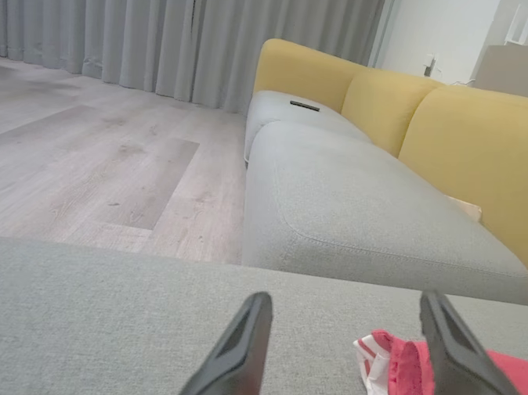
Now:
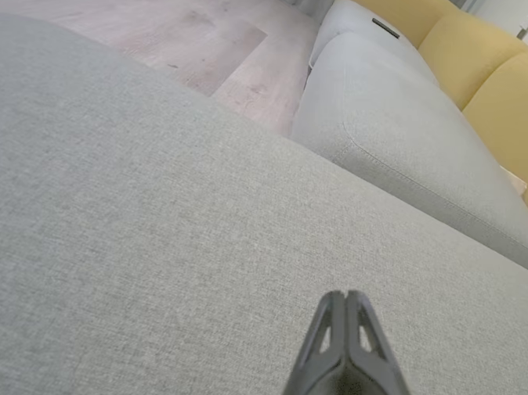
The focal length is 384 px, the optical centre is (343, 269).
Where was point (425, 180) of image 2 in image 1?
[380, 245]
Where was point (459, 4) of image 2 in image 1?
[365, 61]
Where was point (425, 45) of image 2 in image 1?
[346, 108]
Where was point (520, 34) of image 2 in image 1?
[426, 71]
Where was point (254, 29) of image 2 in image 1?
[186, 142]
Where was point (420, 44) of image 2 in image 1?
[341, 109]
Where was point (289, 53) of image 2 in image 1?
[224, 153]
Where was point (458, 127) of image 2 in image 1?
[398, 176]
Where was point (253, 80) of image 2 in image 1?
[196, 191]
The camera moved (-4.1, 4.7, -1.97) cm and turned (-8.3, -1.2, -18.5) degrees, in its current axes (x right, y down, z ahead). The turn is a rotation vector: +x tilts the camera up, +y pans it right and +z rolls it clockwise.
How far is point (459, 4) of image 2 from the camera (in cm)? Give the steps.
Same point in image 1: (365, 61)
Lens distortion: too large to triangulate
Estimated depth ≈ 320.8 cm
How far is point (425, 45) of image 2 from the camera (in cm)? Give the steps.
Same point in image 1: (346, 108)
Lens distortion: small
With the camera's turn undone = (346, 108) rotated by (8.3, 1.2, 18.5) degrees = (419, 50)
Disparity in x = 419 - 425 = -6 px, too small to triangulate
Estimated depth ≈ 244.4 cm
